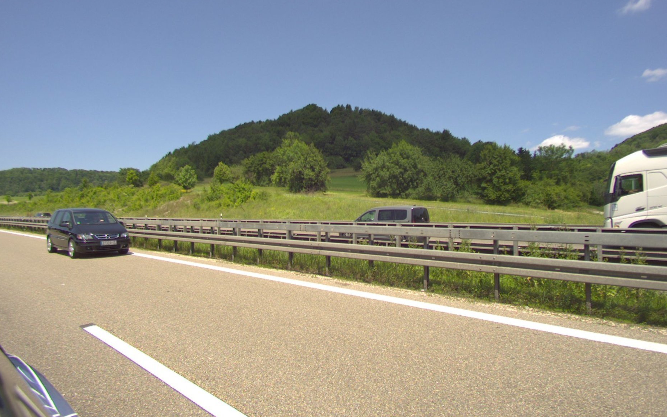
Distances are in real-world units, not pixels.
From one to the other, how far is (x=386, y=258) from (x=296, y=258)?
312cm

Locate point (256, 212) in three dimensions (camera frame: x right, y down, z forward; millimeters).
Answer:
(-10278, 483, 47543)

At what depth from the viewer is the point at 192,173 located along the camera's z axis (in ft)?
249

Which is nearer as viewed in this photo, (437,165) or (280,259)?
(280,259)

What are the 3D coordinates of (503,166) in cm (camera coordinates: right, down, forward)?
(2726, -657, 5824)

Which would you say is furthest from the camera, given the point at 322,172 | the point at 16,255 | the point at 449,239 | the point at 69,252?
the point at 322,172

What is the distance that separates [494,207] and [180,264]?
4622 centimetres

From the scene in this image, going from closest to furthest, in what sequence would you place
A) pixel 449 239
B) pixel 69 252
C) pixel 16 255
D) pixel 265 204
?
pixel 449 239 → pixel 69 252 → pixel 16 255 → pixel 265 204

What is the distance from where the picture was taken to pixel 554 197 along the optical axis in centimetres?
5656

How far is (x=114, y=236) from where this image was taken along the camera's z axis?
505 inches

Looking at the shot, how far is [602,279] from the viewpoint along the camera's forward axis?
16.8 ft

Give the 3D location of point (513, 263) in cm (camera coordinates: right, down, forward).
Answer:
(291, 86, 591)

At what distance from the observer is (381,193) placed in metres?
63.2

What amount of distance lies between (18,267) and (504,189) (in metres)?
59.8

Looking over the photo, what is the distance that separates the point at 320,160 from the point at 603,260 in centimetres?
6630

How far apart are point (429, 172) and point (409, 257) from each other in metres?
56.5

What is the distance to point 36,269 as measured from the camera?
9.33 meters

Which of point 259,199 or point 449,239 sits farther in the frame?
point 259,199

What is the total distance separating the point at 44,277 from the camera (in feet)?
26.5

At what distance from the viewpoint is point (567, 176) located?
6037 cm

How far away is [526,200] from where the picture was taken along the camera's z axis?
58.2 m

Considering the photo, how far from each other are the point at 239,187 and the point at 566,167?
5412 centimetres

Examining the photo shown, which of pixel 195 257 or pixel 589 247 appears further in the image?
pixel 195 257
